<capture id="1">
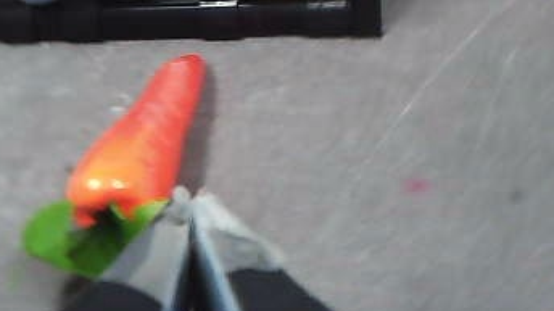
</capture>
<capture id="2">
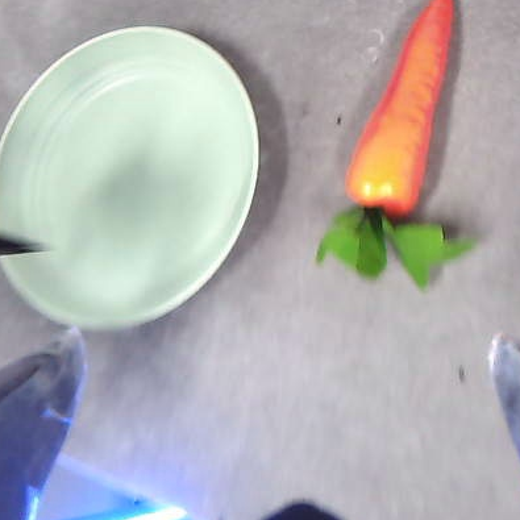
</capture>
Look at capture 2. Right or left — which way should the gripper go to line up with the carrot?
Right

